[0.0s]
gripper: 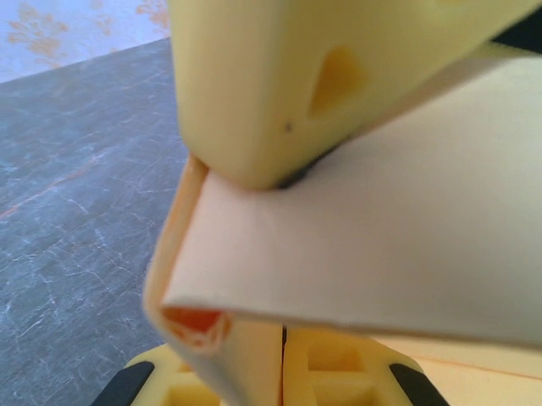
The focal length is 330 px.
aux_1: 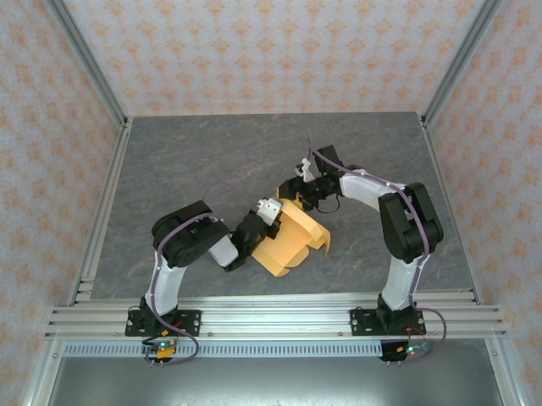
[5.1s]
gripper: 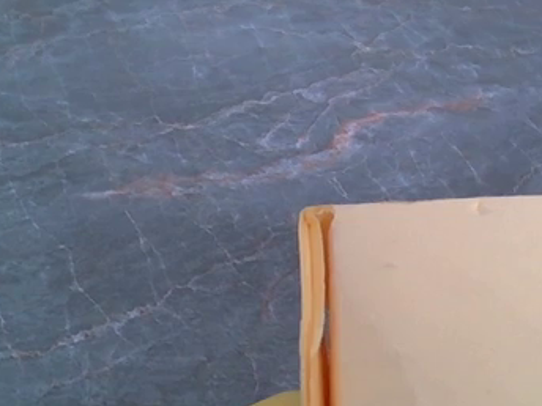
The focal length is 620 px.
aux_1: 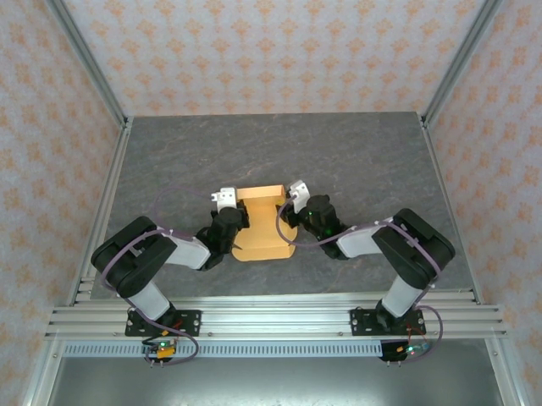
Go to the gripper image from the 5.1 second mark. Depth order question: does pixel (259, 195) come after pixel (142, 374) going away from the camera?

yes

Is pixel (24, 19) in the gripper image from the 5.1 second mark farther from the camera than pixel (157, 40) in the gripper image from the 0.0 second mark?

no

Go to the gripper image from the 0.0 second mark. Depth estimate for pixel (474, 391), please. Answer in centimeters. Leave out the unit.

10.2

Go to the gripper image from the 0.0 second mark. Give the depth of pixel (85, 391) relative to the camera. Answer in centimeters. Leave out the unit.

11.5

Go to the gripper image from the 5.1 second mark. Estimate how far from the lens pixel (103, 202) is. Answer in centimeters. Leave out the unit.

21.2

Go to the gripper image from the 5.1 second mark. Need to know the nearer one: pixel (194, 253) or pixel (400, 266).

pixel (400, 266)

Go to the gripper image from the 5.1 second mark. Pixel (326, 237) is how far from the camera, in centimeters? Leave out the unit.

6.7

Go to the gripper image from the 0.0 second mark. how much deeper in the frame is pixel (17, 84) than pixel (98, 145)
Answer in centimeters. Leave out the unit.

12.1

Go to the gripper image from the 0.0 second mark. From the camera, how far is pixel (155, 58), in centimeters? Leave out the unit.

37.4

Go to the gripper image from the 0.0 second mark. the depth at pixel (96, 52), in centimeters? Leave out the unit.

40.5

